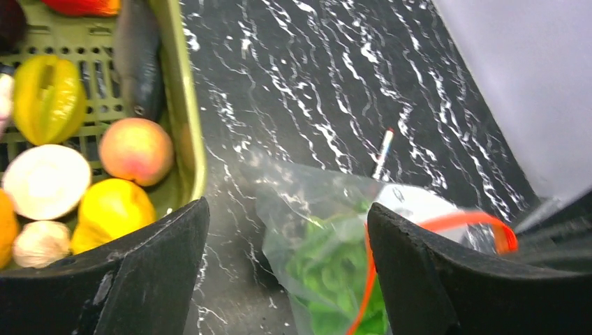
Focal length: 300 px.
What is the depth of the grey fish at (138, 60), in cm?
36.0
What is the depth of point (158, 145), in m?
0.307
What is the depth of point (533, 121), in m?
0.614
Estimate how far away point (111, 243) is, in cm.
9.2
